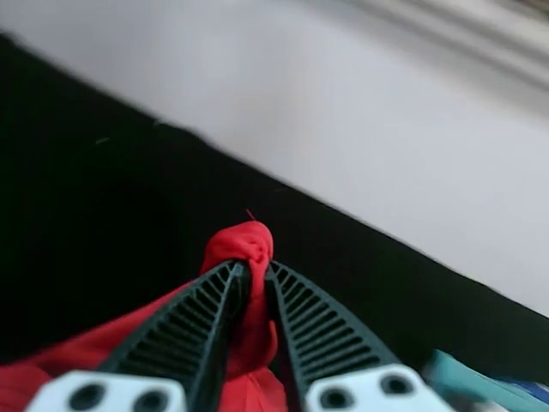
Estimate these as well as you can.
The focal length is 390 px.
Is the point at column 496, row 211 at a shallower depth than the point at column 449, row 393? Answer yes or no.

No

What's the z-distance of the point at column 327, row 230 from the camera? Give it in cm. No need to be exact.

46 centimeters

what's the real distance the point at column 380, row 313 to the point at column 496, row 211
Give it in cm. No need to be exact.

18 centimeters

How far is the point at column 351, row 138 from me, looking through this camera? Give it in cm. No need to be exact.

45 centimeters

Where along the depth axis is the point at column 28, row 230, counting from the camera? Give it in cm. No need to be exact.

38 centimeters

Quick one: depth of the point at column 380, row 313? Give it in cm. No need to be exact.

40 centimeters

